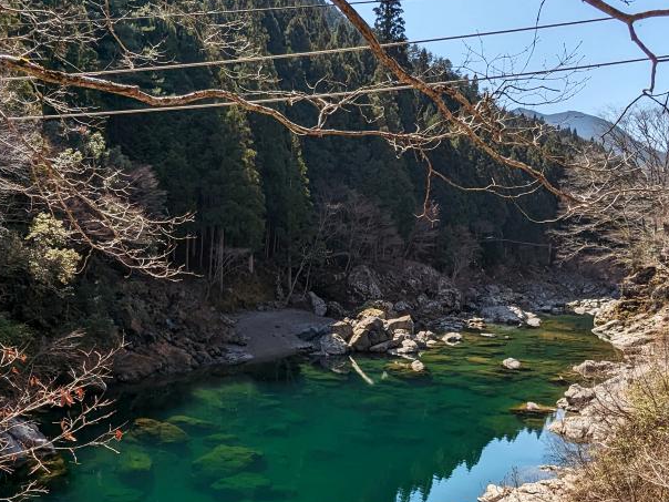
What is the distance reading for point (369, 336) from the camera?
24311mm

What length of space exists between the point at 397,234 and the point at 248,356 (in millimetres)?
14762

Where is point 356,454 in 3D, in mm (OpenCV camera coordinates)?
(535, 5011, 13894)

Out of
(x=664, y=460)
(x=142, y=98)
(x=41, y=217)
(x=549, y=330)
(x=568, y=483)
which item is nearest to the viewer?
(x=142, y=98)

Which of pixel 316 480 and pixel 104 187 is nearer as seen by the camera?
pixel 104 187

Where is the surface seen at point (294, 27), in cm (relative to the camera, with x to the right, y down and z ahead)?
(-246, -1372, 3893)

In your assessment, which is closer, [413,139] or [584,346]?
[413,139]

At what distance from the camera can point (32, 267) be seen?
1453cm

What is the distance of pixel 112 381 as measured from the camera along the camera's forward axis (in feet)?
57.4

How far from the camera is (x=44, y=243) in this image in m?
15.1

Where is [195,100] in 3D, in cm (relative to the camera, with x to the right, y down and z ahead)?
(-58, -62, 259)

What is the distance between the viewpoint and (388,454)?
45.6 ft

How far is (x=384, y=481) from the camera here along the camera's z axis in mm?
12535

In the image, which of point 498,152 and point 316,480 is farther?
point 316,480

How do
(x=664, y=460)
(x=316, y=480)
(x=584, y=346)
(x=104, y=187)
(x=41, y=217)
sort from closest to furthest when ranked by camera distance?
(x=104, y=187), (x=664, y=460), (x=316, y=480), (x=41, y=217), (x=584, y=346)

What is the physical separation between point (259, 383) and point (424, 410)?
5654 millimetres

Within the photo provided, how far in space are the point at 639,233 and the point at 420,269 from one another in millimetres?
18098

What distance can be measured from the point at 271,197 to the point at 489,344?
42.7 feet

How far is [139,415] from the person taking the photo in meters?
15.3

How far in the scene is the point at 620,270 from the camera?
4660cm

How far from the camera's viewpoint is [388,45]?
2612mm

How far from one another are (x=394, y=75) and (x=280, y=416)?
14.8 meters

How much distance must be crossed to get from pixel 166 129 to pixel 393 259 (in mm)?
16012
